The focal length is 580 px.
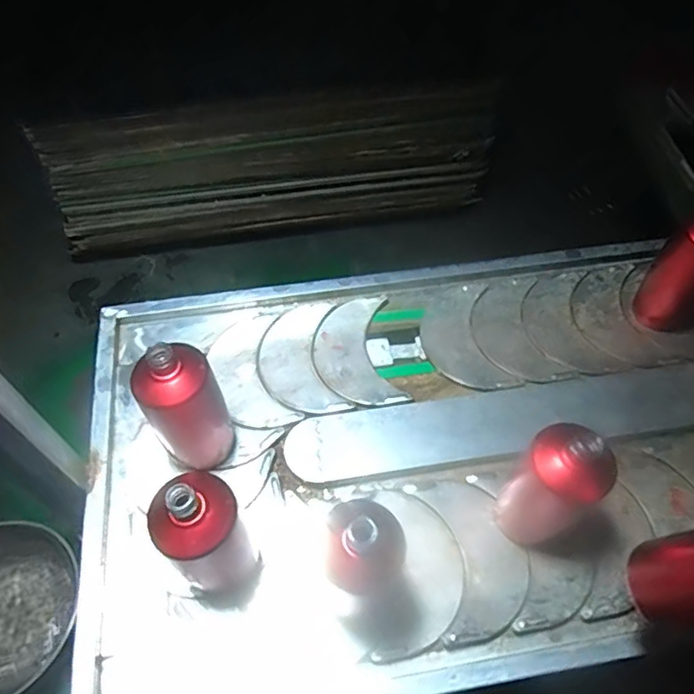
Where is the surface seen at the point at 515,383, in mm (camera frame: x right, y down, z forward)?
(226, 48, 781)

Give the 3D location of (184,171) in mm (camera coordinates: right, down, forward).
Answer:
(-426, -461, 1535)

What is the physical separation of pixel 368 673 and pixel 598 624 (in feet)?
0.83

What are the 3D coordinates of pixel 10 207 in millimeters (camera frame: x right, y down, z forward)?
(-868, -360, 1508)

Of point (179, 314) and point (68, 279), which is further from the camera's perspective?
point (68, 279)

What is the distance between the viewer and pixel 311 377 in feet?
2.62

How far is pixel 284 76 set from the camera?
4.846ft

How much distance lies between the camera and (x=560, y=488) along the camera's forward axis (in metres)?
0.56

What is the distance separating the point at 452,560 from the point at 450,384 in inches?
9.34

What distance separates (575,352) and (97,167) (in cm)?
123.3

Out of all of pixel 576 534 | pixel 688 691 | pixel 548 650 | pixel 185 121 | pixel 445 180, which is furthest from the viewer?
pixel 445 180

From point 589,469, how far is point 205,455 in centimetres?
42.2

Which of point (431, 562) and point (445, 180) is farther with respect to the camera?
point (445, 180)

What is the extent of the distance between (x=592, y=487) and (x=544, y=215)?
175.6cm

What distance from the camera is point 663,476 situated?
0.71 metres

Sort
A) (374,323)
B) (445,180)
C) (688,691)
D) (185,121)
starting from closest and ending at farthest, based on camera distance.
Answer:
1. (374,323)
2. (688,691)
3. (185,121)
4. (445,180)

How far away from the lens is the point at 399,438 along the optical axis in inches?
28.67

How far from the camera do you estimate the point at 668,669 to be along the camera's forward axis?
1.13 m

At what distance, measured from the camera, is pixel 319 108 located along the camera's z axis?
60.87 inches

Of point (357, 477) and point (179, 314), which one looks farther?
point (179, 314)

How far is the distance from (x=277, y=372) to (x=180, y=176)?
94.8 cm

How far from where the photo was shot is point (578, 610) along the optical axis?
628 mm

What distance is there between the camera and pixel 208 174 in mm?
1557
